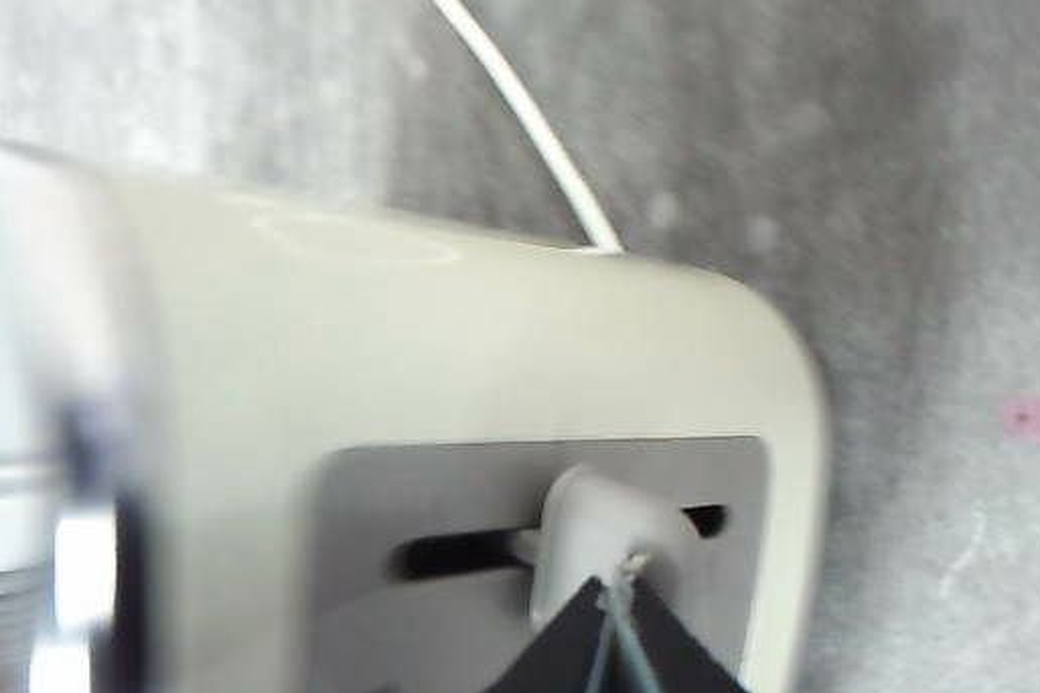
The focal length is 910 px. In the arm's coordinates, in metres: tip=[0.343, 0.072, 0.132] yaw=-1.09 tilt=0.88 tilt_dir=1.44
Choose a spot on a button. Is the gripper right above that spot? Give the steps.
Button: at (603, 527)
Spot straight below the gripper: (691, 589)
Gap right in the picture ≈ -0.009 m
Gap up in the picture ≈ 0.009 m
Picture right, in the arm's axes = (cos(yaw), sin(yaw)) = (cos(-1.09), sin(-1.09)) = (0.462, -0.887)
Picture up, in the arm's axes = (-sin(yaw), cos(yaw)) = (0.887, 0.462)
Move = gap right · picture right + gap up · picture up = -0.009 · (0.462, -0.887) + 0.009 · (0.887, 0.462) = (0.004, 0.012) m
New position = tip + move = (0.343, 0.072) + (0.004, 0.012) = (0.347, 0.084) m
Length of the move = √(0.004² + 0.012²) = 0.013 m
Lined up (within 0.02 m)? 0.013 < 0.02, so yes
